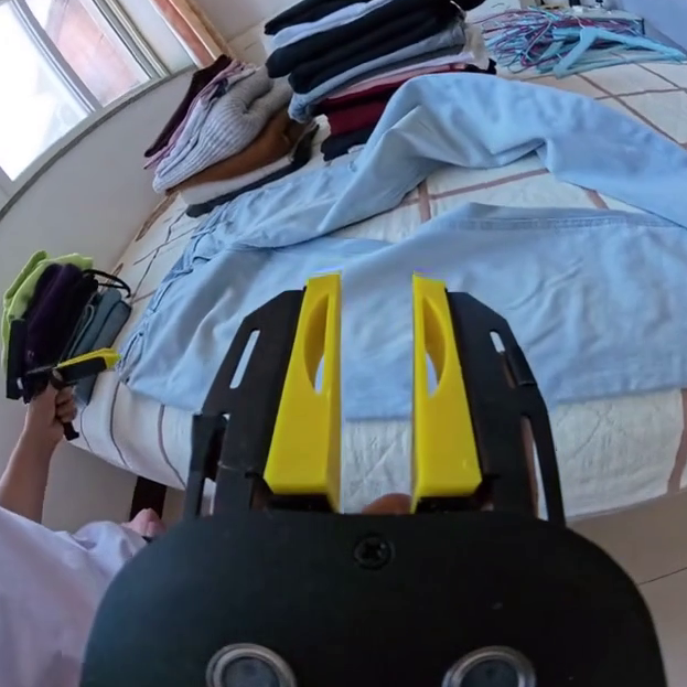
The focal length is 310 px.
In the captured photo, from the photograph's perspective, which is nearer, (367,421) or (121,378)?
(367,421)

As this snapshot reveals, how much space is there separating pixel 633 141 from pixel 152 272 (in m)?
1.025

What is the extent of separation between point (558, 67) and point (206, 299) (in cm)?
87.5

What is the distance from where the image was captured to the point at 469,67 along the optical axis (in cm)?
35.3

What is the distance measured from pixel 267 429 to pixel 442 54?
56.7cm

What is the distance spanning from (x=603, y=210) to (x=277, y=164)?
0.647 meters

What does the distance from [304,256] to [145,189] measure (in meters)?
1.447

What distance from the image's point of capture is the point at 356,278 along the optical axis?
313mm

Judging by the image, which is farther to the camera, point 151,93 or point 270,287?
point 151,93

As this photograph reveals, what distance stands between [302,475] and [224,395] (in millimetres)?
32

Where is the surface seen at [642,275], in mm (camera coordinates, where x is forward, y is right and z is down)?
(172, 243, -52)

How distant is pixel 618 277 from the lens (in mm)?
184

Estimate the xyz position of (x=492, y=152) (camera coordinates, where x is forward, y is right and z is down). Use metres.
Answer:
(0.333, 0.196, -0.256)

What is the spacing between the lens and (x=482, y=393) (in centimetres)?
7.4

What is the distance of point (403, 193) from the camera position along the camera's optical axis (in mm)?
376

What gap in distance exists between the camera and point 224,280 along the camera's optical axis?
445 mm

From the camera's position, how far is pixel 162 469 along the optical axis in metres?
0.440

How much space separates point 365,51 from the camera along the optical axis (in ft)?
1.173

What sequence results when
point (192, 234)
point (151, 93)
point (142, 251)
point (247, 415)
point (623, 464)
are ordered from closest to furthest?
point (247, 415), point (623, 464), point (192, 234), point (142, 251), point (151, 93)

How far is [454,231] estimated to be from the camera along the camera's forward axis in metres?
0.259

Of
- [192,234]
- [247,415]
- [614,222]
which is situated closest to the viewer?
[247,415]

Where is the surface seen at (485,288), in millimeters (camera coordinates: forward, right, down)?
(250, 125, -48)

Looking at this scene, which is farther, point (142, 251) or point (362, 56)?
point (142, 251)
